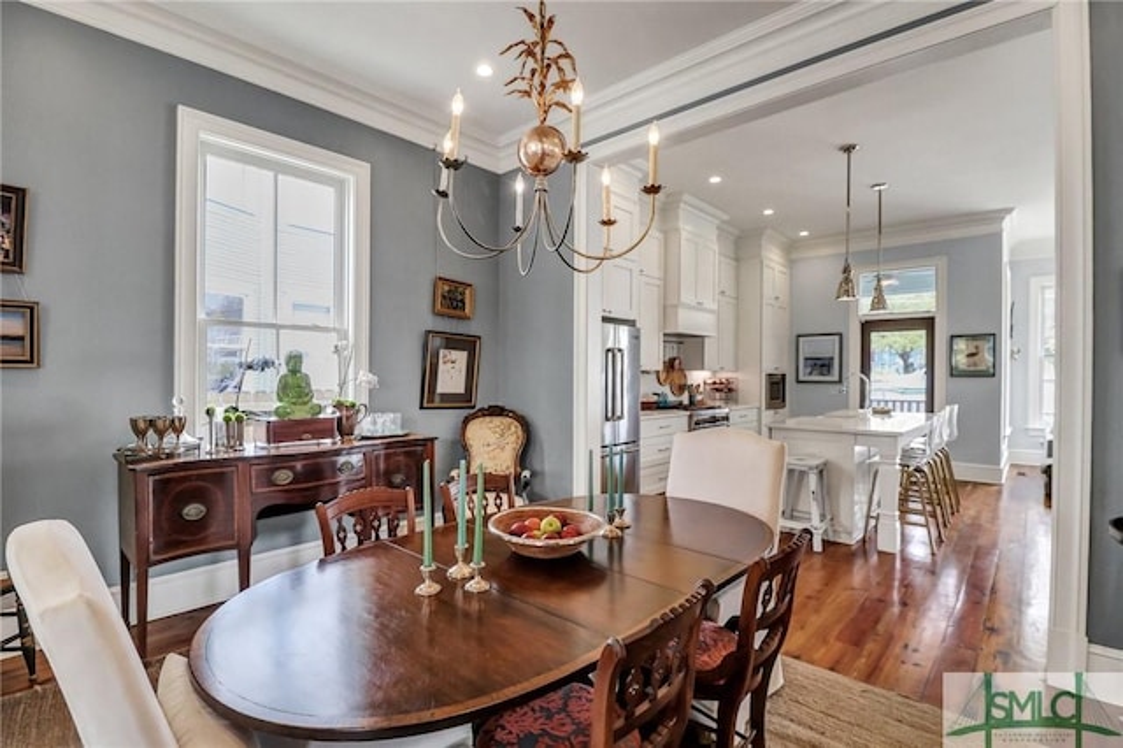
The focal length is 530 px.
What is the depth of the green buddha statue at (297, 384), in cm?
289.6
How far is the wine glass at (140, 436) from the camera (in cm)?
237.1
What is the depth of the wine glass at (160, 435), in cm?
240.0
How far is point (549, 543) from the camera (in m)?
1.62
